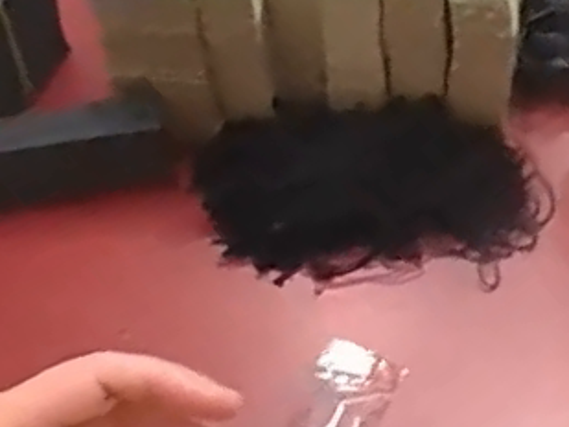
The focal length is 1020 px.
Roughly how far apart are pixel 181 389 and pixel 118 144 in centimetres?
28.3

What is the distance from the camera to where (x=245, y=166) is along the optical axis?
60.2cm

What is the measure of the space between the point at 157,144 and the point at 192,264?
0.361 ft

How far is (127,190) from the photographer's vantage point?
623 mm

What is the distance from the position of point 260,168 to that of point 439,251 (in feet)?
0.407

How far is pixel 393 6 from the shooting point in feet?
1.738

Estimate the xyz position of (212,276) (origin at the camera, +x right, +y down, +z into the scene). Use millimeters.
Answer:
(-37, 33, 546)

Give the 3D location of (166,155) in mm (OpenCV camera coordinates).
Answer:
(-71, -35, 632)

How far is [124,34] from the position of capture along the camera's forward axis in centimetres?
57.9

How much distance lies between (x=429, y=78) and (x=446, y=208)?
7.6cm

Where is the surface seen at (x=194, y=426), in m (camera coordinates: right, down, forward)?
(-0.034, 0.081, 0.395)

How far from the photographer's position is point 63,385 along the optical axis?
1.176 ft

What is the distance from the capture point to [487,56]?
0.543 meters

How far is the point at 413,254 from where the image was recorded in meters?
0.530

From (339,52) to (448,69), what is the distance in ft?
0.201

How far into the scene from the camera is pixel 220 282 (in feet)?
1.789

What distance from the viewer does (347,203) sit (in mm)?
561
